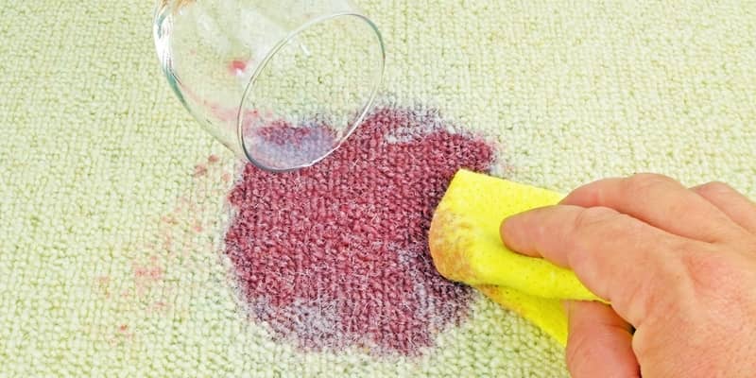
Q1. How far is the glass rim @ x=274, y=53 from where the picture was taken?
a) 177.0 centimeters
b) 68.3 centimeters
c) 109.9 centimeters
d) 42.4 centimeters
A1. d) 42.4 centimeters

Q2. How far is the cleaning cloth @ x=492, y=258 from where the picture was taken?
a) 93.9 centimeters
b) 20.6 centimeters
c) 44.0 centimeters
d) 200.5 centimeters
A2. c) 44.0 centimeters

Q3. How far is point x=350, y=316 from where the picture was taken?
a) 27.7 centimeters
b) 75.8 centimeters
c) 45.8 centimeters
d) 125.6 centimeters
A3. c) 45.8 centimeters

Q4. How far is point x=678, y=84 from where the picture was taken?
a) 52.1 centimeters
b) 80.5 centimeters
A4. a) 52.1 centimeters

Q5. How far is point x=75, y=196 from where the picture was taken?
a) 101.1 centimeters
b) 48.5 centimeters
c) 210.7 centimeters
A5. b) 48.5 centimeters

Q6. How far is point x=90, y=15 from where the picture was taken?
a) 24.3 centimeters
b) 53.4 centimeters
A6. b) 53.4 centimeters

